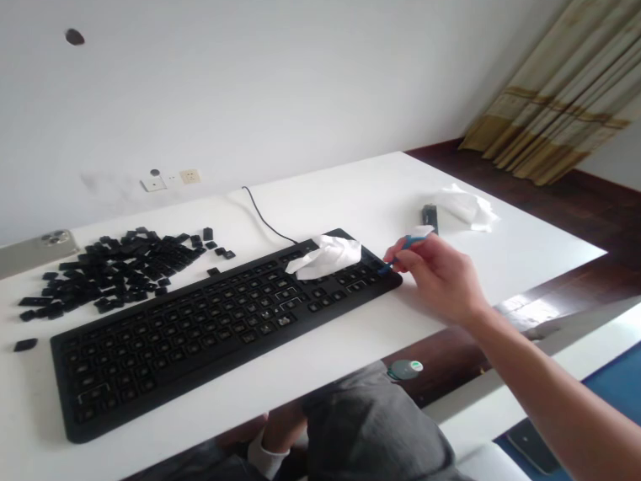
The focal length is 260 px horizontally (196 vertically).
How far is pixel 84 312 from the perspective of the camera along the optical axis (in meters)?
0.28

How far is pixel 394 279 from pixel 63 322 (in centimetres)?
44.1

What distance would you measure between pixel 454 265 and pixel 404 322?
10.9cm

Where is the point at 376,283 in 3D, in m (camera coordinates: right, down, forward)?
(0.072, 0.079, 0.367)

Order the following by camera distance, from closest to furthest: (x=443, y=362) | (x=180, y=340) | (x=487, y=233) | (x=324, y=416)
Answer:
(x=180, y=340) < (x=324, y=416) < (x=487, y=233) < (x=443, y=362)

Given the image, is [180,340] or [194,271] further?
[194,271]

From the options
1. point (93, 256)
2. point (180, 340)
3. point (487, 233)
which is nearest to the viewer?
point (180, 340)

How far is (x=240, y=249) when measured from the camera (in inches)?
15.50

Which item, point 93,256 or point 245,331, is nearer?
point 245,331

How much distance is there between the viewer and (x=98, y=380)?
0.737 feet

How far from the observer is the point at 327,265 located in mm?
342

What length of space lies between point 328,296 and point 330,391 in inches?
9.64

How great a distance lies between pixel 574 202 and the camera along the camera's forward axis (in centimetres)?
176.4

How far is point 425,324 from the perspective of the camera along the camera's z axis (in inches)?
13.30

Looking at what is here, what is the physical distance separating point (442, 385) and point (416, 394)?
9.7 cm

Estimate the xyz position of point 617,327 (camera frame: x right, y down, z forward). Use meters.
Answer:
(0.660, 0.265, 0.695)

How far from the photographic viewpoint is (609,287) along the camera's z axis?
1.36 m

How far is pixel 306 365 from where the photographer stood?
275 mm

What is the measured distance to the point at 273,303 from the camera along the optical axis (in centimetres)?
32.2

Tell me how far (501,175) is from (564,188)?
363mm

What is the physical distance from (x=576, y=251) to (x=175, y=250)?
62.3cm

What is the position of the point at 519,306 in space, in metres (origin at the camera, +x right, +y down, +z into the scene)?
(0.829, 0.375, 1.244)

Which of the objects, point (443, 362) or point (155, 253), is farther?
point (443, 362)
